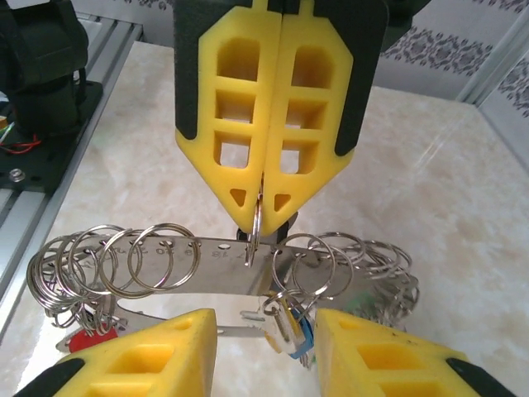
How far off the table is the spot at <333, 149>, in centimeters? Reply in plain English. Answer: It's 24.0 centimetres up.
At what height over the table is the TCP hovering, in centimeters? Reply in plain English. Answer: The tips are 20.4 centimetres up.
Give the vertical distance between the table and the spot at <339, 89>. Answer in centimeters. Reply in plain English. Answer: Its height is 25.5 centimetres.
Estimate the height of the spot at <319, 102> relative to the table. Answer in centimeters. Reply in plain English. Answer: Its height is 25.1 centimetres.
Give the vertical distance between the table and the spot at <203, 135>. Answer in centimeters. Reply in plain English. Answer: It's 23.7 centimetres up.
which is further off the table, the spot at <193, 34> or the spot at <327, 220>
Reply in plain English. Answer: It's the spot at <193, 34>.
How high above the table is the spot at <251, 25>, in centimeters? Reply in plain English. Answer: Its height is 26.3 centimetres.
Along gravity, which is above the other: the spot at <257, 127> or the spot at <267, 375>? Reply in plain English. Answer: It's the spot at <257, 127>.
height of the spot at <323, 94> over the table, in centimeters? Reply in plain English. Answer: It's 25.3 centimetres up.
